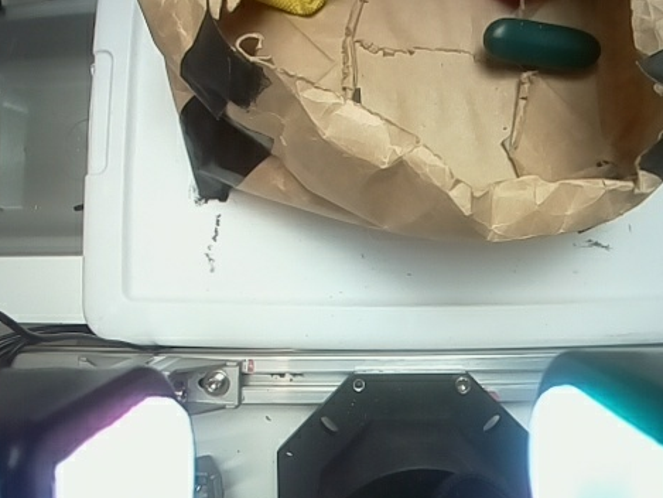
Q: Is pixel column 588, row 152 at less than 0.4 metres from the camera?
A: yes
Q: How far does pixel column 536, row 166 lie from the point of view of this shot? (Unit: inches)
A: approx. 10.9 inches
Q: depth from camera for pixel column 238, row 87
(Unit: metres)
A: approx. 0.197 metres
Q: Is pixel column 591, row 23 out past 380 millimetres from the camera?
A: no
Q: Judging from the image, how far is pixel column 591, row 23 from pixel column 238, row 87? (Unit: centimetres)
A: approx. 22.4 centimetres
